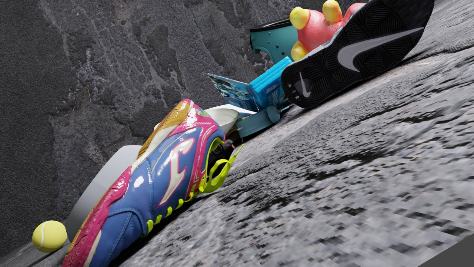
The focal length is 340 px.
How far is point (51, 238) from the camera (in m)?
0.690
